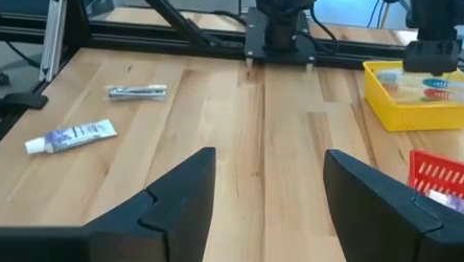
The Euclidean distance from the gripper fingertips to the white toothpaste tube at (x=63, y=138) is 37.9 cm.
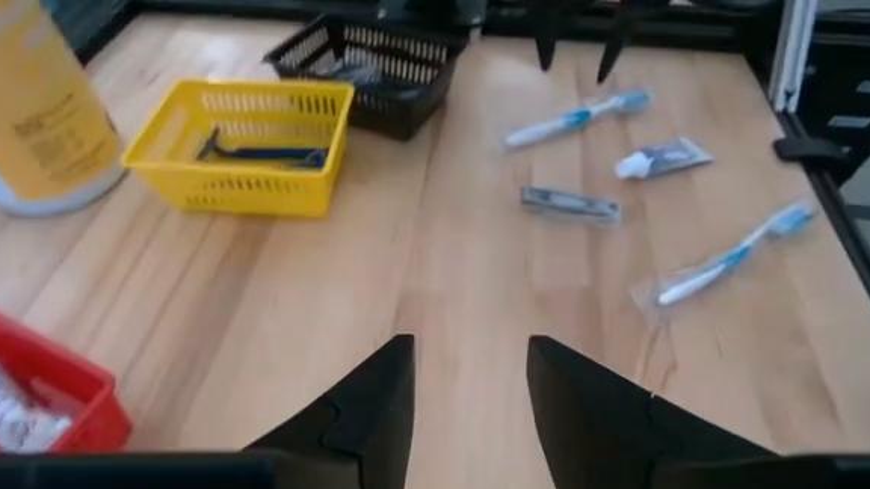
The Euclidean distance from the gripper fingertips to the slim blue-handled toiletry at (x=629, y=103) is 44.4 cm.
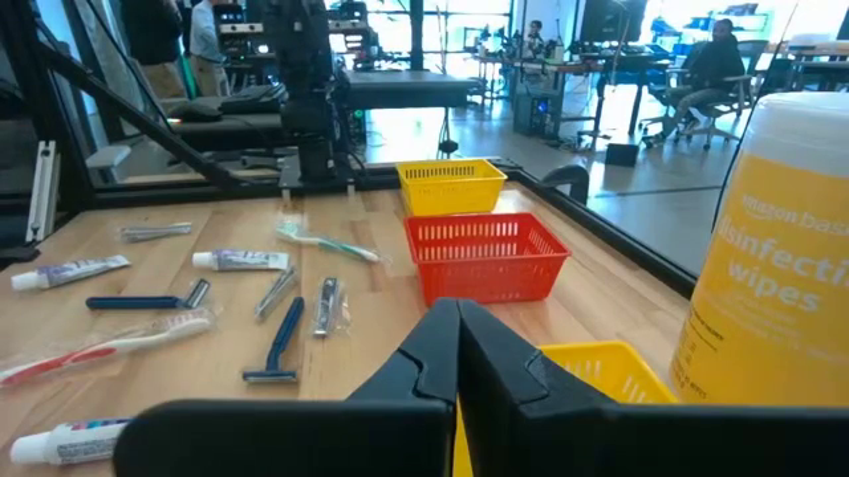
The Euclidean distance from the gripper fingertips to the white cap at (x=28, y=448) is 30.4 cm.
